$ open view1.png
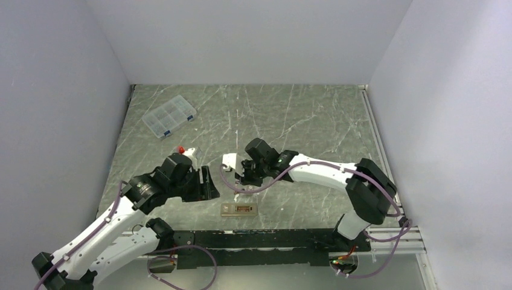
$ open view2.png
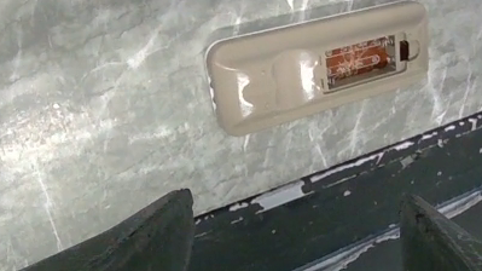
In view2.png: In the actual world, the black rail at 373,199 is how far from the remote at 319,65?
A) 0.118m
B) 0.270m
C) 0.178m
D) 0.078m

A

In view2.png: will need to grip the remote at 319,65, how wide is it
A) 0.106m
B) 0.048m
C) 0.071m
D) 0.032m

B

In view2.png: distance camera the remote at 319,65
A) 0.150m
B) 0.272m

B

